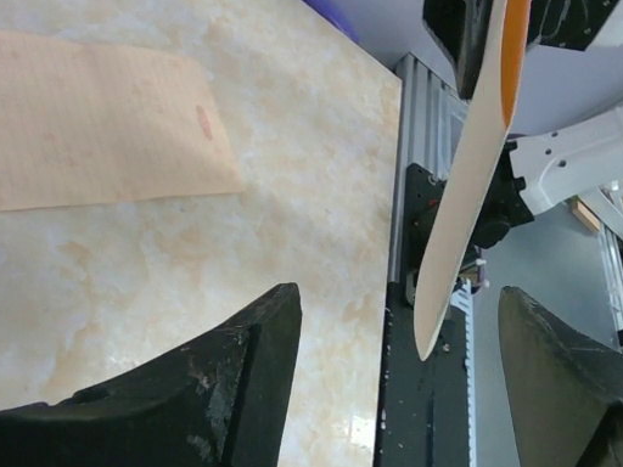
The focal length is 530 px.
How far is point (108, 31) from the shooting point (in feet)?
1.557

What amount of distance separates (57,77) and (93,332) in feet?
0.649

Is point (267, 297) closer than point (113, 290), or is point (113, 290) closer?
point (267, 297)

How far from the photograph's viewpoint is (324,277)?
0.504 m

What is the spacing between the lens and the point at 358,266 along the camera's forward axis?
21.15 inches

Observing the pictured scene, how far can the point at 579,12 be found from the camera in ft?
0.976

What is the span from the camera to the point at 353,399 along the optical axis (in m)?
0.467

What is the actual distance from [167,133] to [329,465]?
1.000 ft

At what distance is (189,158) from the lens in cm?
46.7

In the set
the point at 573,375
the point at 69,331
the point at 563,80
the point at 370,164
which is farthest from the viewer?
the point at 563,80

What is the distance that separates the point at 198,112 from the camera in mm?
494

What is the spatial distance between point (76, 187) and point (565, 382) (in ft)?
1.260

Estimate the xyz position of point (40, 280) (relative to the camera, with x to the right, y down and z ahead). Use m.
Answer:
(-0.169, 0.030, 0.364)

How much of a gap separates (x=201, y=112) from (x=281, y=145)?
8.5 cm

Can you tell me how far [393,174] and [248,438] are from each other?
555 mm

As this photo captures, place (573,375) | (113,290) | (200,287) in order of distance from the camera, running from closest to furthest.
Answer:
(573,375) < (113,290) < (200,287)

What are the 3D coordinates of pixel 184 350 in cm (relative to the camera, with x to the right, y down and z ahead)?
(-2.3, 2.1, 10.1)

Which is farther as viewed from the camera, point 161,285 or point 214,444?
point 161,285

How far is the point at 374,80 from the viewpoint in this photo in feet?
2.280

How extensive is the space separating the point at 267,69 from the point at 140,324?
30.9cm

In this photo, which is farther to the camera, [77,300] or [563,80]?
[563,80]

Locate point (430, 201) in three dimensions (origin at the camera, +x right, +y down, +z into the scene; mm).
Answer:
(147, -40, 635)

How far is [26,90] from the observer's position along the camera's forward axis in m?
0.409
